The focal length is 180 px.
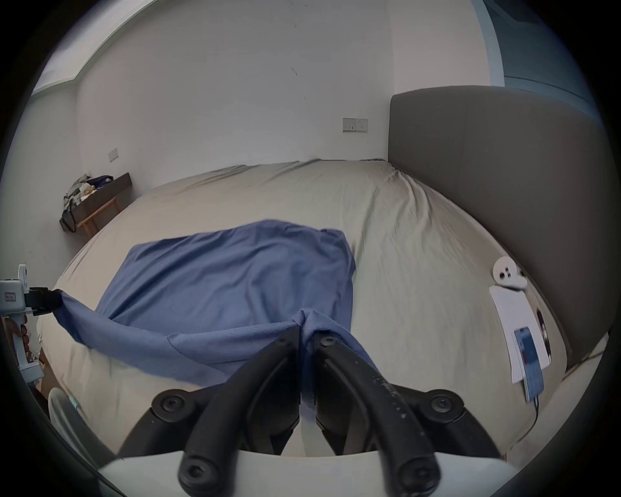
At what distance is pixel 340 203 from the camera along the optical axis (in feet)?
1.950

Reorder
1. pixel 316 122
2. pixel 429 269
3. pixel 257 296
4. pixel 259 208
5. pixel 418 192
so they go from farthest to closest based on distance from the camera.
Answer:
pixel 316 122 > pixel 418 192 > pixel 259 208 > pixel 429 269 > pixel 257 296

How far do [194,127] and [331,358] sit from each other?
155.2cm

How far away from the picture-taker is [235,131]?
1.041 meters

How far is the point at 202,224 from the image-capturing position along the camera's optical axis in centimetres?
53.8

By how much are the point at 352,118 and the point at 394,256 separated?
1.116 metres

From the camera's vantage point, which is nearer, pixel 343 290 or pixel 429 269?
pixel 343 290

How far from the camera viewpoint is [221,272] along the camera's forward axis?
1.145 feet

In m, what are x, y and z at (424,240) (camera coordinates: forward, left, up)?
(0.414, -0.292, 0.023)

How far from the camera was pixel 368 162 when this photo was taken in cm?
113.3

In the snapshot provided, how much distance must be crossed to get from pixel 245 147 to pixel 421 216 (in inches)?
46.65

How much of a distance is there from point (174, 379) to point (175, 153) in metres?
1.554

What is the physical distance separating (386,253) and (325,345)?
345 millimetres

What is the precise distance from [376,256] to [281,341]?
13.14 inches

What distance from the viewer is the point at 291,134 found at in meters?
1.089

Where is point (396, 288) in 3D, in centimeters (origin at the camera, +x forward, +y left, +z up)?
(30.7, -15.6, -7.1)

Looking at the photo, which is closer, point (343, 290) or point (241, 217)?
point (343, 290)

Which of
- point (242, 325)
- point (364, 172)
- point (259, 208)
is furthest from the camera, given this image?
point (364, 172)

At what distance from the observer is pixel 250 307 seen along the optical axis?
0.919 ft

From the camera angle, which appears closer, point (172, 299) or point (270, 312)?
point (270, 312)

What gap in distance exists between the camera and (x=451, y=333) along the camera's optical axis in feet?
0.718

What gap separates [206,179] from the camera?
3.332 ft

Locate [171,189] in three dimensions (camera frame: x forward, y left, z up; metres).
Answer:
(0.999, 0.973, 0.419)
